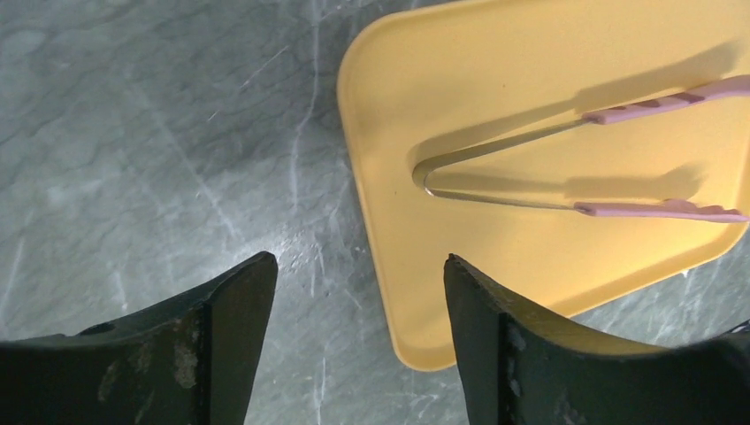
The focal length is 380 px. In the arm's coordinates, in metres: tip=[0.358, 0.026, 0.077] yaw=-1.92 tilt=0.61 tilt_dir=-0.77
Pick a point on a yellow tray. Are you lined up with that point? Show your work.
Yellow tray: pixel (464, 73)
Where the gripper would land, going straight down: (330, 206)
Error right in the picture ≈ 0.074 m
Error up in the picture ≈ 0.071 m
Picture right, in the arm's axes = (cos(yaw), sin(yaw)) = (cos(-1.92), sin(-1.92)) = (-0.342, -0.940)
Picture up, in the arm's axes = (-sin(yaw), cos(yaw)) = (0.940, -0.342)
Move = error right × picture right + error up × picture up = 0.074 × (-0.342, -0.940) + 0.071 × (0.940, -0.342) = (0.041, -0.094) m
Goal = tip + move = (0.358, 0.026) + (0.041, -0.094) = (0.399, -0.068) m
Distance to move = √(0.041² + (-0.094)²) = 0.103 m
Lined up (within 0.02 m)? 0.103 ≥ 0.02, so no
